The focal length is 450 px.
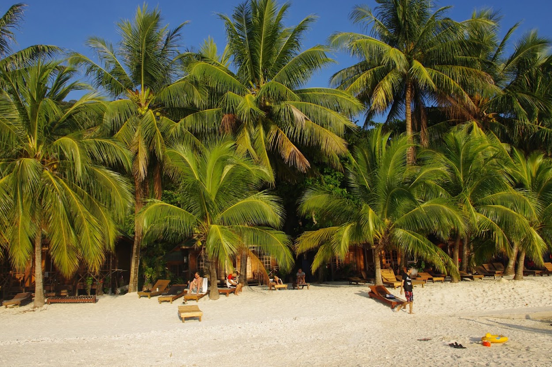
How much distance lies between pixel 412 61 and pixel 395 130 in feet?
17.4

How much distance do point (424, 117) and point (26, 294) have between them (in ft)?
57.9

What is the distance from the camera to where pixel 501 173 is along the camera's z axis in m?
16.7

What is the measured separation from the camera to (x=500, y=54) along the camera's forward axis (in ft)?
72.1

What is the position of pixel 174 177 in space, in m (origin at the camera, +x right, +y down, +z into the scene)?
(-3.71, -0.21, 16.28)

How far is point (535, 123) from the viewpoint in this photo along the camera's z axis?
21.5 m

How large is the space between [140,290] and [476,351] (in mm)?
13550

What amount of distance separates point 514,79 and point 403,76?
6519 millimetres

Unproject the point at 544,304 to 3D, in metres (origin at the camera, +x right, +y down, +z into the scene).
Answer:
(8.14, 3.68, 13.66)

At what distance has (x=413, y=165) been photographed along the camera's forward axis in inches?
696

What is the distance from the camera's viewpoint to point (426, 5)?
1906cm

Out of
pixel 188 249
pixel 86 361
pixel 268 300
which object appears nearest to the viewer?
pixel 86 361

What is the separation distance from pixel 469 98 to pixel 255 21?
9783 mm

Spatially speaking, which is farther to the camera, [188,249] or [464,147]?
[188,249]

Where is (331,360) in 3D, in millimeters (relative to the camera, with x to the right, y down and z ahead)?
(994, 3182, 8064)

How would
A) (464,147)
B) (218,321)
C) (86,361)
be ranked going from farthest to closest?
(464,147) > (218,321) > (86,361)

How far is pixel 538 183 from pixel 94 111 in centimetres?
1686

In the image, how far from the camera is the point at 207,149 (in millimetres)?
14051

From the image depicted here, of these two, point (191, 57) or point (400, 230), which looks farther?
point (191, 57)

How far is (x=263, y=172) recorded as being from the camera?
572 inches

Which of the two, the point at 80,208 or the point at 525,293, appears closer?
the point at 80,208

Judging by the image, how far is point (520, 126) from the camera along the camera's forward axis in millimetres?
20827

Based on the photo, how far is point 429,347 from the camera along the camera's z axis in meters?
8.78
